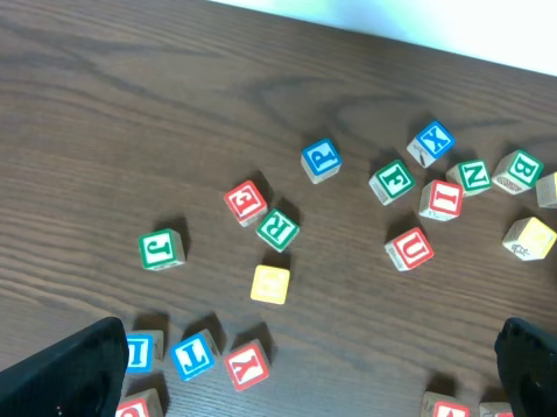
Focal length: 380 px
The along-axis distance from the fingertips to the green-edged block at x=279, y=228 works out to 23.0 cm.
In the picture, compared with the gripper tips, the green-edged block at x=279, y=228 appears higher.
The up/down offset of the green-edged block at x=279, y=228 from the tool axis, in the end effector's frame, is 9.7 cm down.
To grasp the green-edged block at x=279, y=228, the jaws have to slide left.
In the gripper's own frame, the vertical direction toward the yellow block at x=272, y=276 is down.
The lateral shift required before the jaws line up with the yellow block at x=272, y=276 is 3.3 cm left.
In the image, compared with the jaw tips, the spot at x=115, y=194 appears higher.
